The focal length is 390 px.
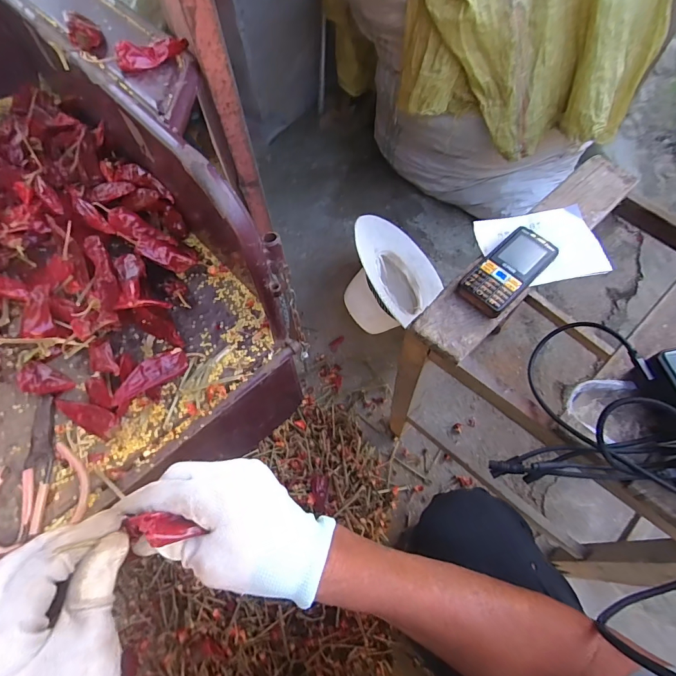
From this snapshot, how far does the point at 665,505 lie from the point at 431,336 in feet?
0.843

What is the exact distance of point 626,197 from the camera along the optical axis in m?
0.528

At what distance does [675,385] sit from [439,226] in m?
0.804

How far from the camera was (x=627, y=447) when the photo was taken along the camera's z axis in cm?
36.9

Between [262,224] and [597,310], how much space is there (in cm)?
79.8

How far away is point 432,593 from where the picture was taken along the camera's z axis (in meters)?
0.270

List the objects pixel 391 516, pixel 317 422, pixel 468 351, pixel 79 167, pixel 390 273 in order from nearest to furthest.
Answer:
pixel 468 351, pixel 79 167, pixel 391 516, pixel 317 422, pixel 390 273

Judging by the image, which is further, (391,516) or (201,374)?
(391,516)

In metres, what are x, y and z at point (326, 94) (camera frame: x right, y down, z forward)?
(-0.036, -0.787, 1.271)

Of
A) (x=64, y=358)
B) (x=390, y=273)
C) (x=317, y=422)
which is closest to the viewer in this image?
(x=64, y=358)

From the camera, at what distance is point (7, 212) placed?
536mm

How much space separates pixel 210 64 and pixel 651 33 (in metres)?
0.817

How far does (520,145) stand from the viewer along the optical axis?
31.20 inches

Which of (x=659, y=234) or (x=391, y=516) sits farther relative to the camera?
(x=391, y=516)

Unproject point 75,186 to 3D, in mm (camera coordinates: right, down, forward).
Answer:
(-378, -218, 565)

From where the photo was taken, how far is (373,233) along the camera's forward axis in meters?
0.853

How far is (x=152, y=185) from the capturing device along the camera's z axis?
0.540 meters

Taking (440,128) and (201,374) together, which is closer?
(201,374)

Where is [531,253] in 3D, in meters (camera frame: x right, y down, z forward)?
(0.230, -0.101, 0.467)

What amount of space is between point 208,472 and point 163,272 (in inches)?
13.69

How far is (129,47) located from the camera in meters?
0.377

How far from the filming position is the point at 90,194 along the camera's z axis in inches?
22.09

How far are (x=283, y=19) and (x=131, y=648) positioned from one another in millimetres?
1441
